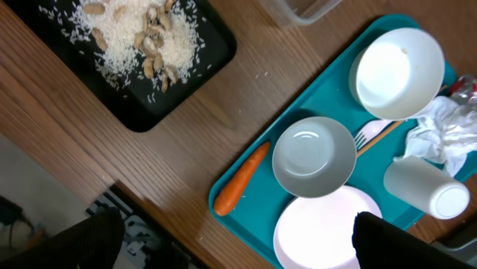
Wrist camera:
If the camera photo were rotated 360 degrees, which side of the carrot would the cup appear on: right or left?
Right
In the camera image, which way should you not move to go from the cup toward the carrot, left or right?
Right
